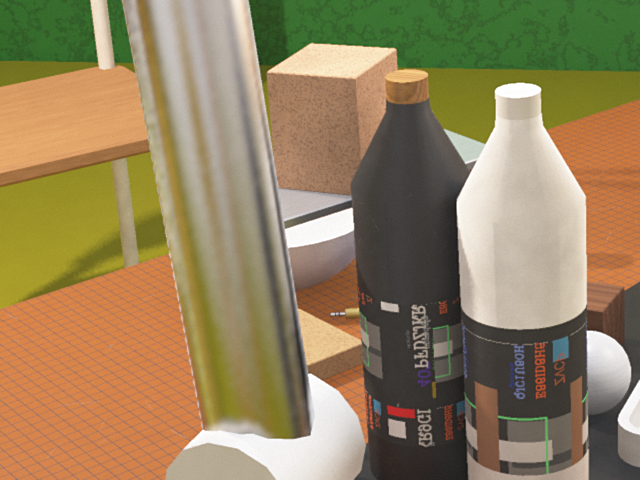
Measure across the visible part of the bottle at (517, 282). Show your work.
Real size ≈ 8.6 cm
Edges: (460, 283), (586, 281)
Size in pixels = √((586 − 460)² + (283 − 281)²) = 126 px
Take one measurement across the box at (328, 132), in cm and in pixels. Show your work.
Real size ≈ 11.6 cm
Edges: (324, 192), (334, 45)
Size in pixels = √((334 − 324)² + (192 − 45)²) = 147 px
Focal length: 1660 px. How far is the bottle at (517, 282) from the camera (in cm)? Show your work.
Depth = focal length × real size ÷ size in pixels = 1660 × 8.6 ÷ 126 = 113.3 cm
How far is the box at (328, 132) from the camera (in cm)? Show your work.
Depth = focal length × real size ÷ size in pixels = 1660 × 11.6 ÷ 147 = 131.0 cm
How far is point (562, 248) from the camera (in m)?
1.111
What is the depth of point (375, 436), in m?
1.241
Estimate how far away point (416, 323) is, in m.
1.180
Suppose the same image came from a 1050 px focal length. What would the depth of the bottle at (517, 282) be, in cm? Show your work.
Depth = focal length × real size ÷ size in pixels = 1050 × 8.6 ÷ 126 = 71.7 cm
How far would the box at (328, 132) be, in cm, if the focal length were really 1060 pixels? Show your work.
Depth = focal length × real size ÷ size in pixels = 1060 × 11.6 ÷ 147 = 83.6 cm
